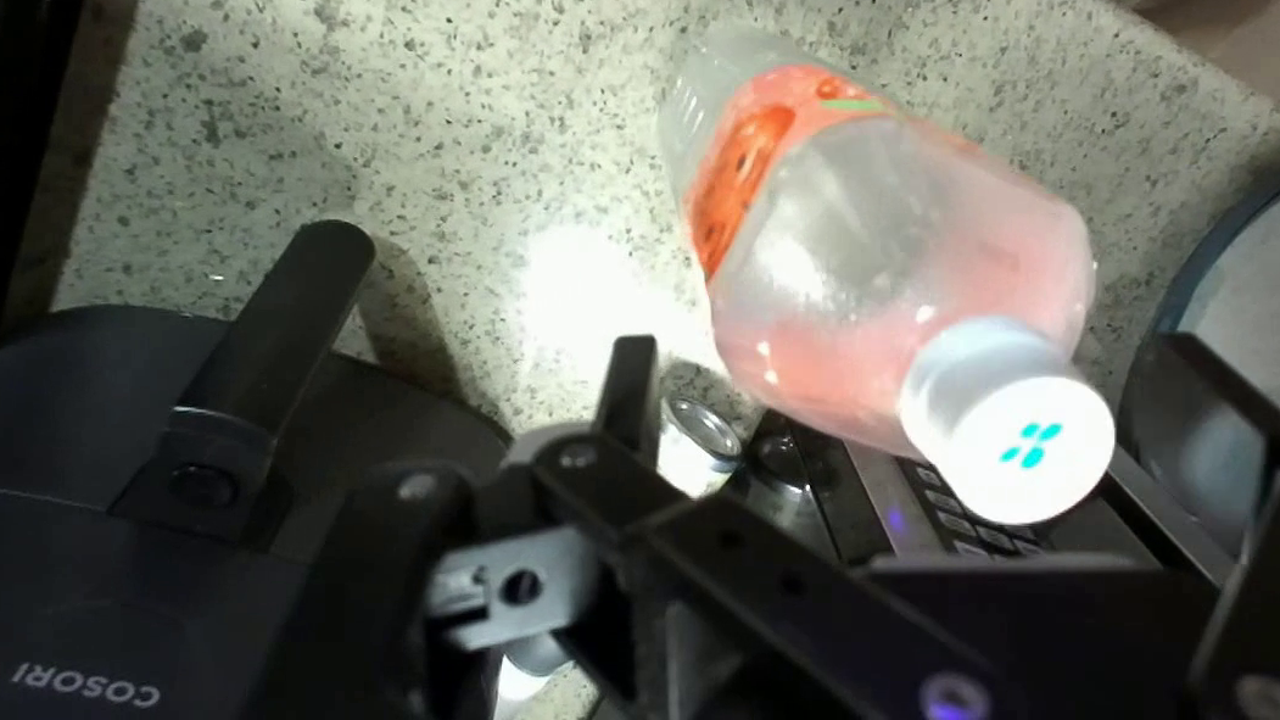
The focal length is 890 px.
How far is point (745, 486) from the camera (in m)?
0.470
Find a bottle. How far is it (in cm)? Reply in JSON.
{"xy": [899, 271], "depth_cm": 18.7}
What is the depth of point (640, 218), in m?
0.446
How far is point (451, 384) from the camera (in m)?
0.456
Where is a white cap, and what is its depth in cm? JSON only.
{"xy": [1007, 419], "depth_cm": 16.5}
